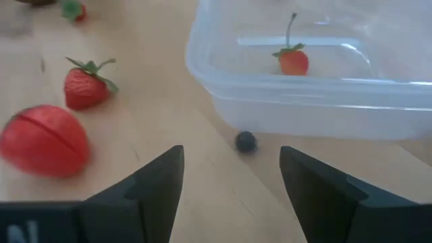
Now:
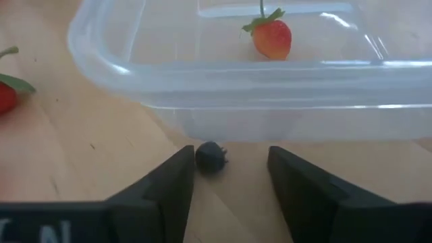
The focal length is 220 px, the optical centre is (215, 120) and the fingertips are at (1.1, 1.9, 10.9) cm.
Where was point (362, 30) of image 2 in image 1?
[371, 60]
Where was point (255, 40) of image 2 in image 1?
[281, 63]
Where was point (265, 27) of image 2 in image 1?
[289, 55]
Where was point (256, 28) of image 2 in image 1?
[282, 55]
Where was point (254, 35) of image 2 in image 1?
[281, 59]
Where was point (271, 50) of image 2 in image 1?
[293, 70]
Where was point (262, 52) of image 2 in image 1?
[285, 71]
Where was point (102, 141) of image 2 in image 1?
[167, 127]
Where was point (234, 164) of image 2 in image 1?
[263, 151]
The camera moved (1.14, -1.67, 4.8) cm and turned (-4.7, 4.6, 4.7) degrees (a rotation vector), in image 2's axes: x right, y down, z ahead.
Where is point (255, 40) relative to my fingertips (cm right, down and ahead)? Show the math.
Same point in image 1: (281, 63)
Lens distortion: small
Corrected for the turn = (281, 63) rotated by (4.7, -4.6, -4.7) degrees = (258, 40)
Shift in x = 258 − 255 = 3 px, too small to triangulate
Estimated depth ≈ 14.0 cm
Right of the camera = (x − centre x) × depth / focal length = (255 − 215) × 14.0 / 220 = 2.5 cm
Down from the camera = (y − centre y) × depth / focal length = (40 − 120) × 14.0 / 220 = -5.1 cm
Offset = (right, down, depth) − fingertips = (2.5, -5.1, 14.0) − (1.1, 1.9, 10.9) = (1.4, -7.0, 3.1) cm
Between the fingers? no
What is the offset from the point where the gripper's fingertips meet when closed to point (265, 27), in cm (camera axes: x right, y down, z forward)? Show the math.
Same point in image 1: (289, 55)
Lens distortion: small
Corrected for the turn = (289, 55) rotated by (4.7, -4.6, -4.7) degrees = (265, 31)
Shift in y = 31 − 27 = 4 px, too small to triangulate
Estimated depth ≈ 13.7 cm
Right of the camera = (x − centre x) × depth / focal length = (265 − 215) × 13.7 / 220 = 3.1 cm
Down from the camera = (y − centre y) × depth / focal length = (27 − 120) × 13.7 / 220 = -5.8 cm
Offset = (right, down, depth) − fingertips = (3.1, -5.8, 13.7) − (1.1, 1.9, 10.9) = (2.0, -7.7, 2.8) cm
Between the fingers? no
